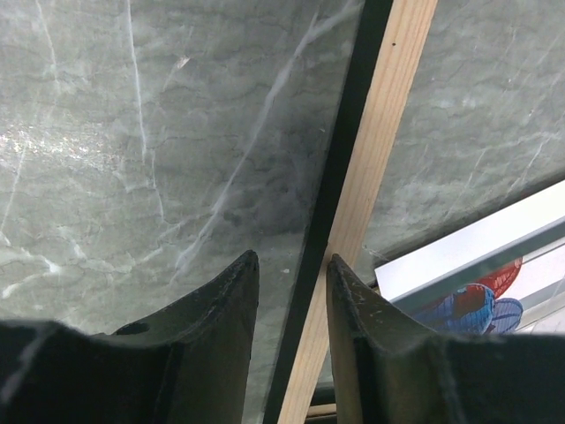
<question>Does the spot at (484, 347) appear closer to the camera than the spot at (429, 84) in this picture?</question>
<answer>yes</answer>
<question>depth check: the spot at (225, 257) vs the spot at (206, 400), which is farther</question>
<answer>the spot at (225, 257)</answer>
<question>How much distance separates the camera from the spot at (492, 54)?</question>
<answer>about 150 millimetres</answer>
<question>In this picture, how far from the camera is the spot at (30, 407)?</question>
<answer>about 33 millimetres</answer>
<question>Based on this photo, what's the distance between the spot at (484, 347) and the spot at (492, 54)?</question>
<answer>about 156 millimetres</answer>
<question>Checking: how far is the spot at (538, 28) from my camera right now?</question>
<answer>about 149 millimetres</answer>
<question>Not the pixel distance, the real one: how far is the spot at (225, 257) from the spot at (30, 407)?</question>
<answer>about 134 millimetres</answer>
